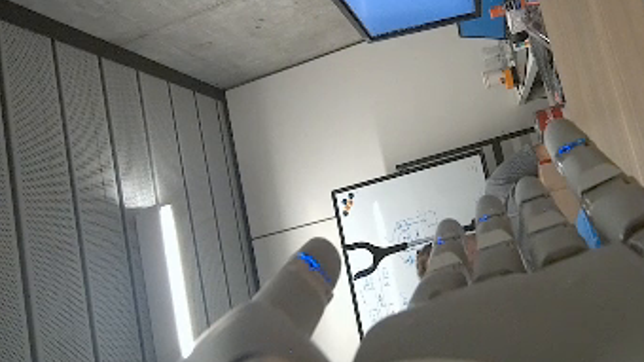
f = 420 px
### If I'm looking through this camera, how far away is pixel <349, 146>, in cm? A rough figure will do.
239 centimetres from the camera.

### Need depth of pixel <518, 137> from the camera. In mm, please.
It's about 1835 millimetres away.

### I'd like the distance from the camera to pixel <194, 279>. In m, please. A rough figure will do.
Somewhere near 2.14 metres.

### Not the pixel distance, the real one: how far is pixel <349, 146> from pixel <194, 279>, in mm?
That's roughly 1008 millimetres.

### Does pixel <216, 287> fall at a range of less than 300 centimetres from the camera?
Yes

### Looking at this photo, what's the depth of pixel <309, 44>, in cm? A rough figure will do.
Estimated at 238 centimetres.

